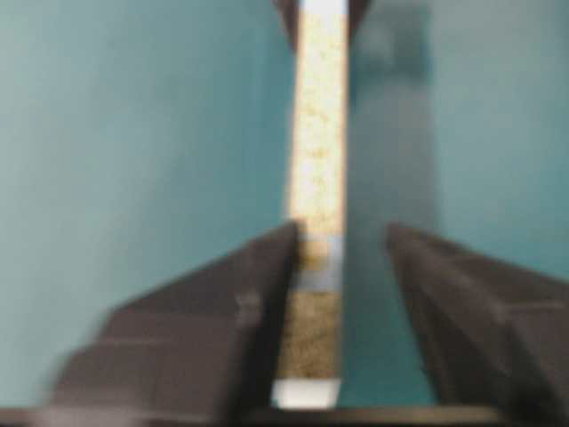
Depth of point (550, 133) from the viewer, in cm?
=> 20.8 centimeters
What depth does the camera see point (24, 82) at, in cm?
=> 22.9 centimeters
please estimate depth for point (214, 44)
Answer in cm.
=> 23.1 centimeters
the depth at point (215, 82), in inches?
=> 8.8 inches
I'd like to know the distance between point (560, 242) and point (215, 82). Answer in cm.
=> 13.7 centimeters
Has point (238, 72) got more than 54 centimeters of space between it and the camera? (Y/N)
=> N
